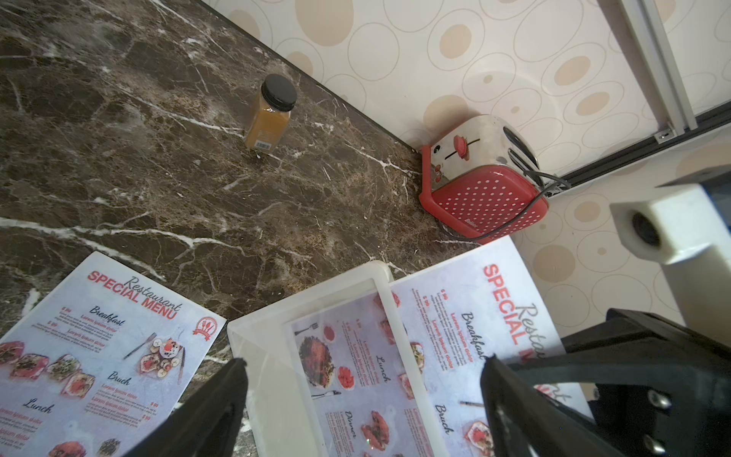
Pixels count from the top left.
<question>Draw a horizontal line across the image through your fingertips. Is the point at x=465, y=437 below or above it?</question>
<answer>Below</answer>
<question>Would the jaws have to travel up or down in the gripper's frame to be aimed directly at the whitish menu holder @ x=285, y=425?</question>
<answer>Down</answer>
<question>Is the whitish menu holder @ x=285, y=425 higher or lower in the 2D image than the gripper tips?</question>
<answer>Lower</answer>
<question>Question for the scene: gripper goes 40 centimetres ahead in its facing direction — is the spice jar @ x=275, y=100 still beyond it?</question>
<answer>No</answer>
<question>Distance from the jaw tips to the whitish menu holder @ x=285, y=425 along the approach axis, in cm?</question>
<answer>Approximately 7.4 centimetres</answer>
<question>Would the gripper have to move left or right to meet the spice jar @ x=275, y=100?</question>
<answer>Left</answer>
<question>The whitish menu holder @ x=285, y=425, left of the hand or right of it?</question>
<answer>Left</answer>
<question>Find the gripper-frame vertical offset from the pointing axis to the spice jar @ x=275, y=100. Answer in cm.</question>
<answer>7.7 centimetres up</answer>
